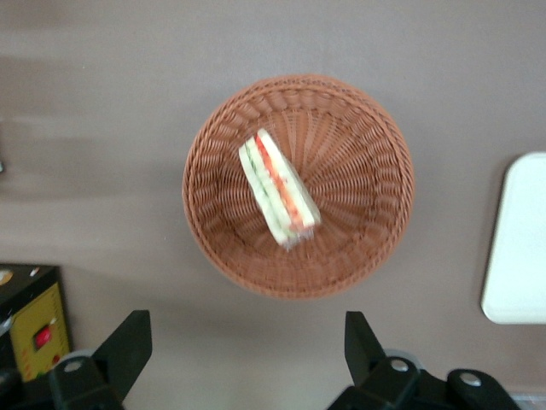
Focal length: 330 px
- Does the width of the basket exceed 10 cm? Answer yes or no.
- yes
- Before the grasp: does the sandwich fit within a 10 cm grip aperture? Answer yes or no.
- yes
- Along the viewing direction, how far away is the basket? Round it.
- approximately 44 cm
- If I drew a straight line from the basket at [345, 149] to the sandwich at [291, 213], how long would it be? Round it.
- approximately 14 cm
